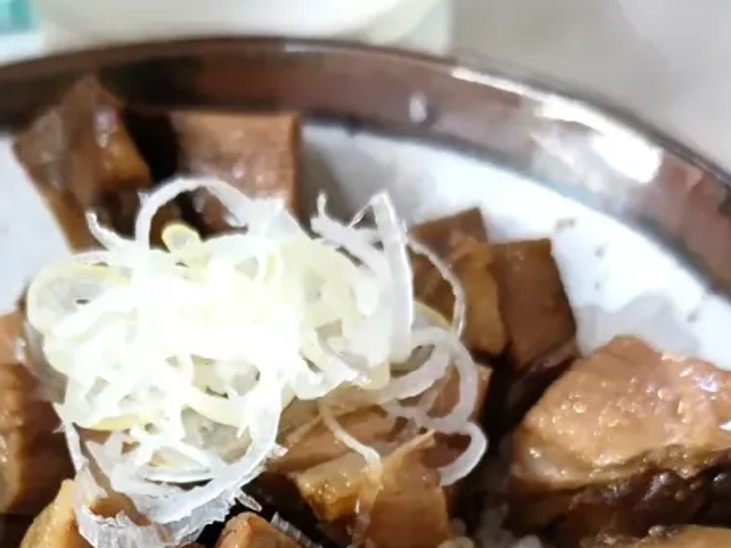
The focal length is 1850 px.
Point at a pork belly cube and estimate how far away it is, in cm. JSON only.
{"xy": [655, 445], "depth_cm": 21.3}
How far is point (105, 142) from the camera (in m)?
0.24
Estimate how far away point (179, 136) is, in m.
0.25
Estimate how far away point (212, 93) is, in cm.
25.3
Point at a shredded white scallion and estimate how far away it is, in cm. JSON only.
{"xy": [233, 352], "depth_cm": 21.9}
